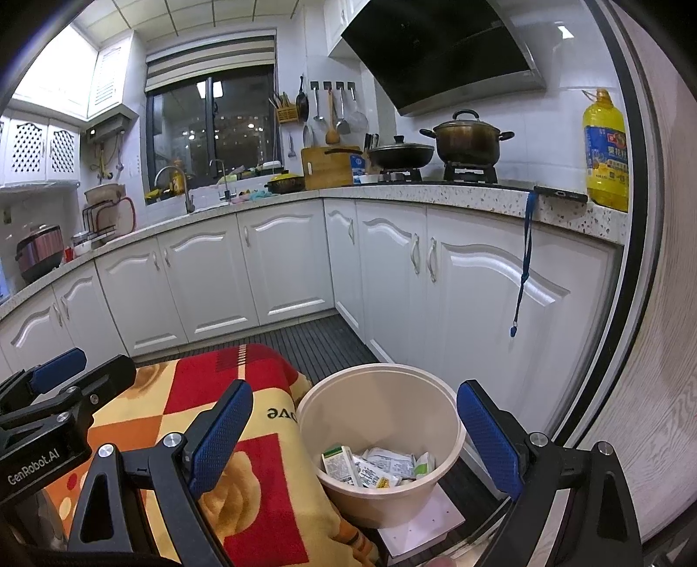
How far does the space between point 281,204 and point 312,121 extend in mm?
674

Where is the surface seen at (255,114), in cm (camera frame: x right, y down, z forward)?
(-72.1, -148.7, 155.7)

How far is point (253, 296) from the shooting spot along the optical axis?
4.706 feet

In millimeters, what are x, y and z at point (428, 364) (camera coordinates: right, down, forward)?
(228, 157, 750)

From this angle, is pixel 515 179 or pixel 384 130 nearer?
pixel 515 179

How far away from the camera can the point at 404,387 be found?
49.1cm

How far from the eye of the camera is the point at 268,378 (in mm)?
382

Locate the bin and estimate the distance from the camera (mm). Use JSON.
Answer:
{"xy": [384, 436], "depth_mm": 558}

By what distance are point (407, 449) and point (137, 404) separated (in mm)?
553

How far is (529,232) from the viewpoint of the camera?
312 millimetres

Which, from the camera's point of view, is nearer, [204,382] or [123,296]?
[204,382]

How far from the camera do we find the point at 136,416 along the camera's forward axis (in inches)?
11.62

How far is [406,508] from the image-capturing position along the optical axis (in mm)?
336

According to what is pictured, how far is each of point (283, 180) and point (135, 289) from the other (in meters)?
1.111

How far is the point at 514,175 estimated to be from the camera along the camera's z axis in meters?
0.806

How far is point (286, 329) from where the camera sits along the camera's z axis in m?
1.547

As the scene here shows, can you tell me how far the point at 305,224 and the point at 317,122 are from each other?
73.7cm

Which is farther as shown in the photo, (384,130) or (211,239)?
(384,130)
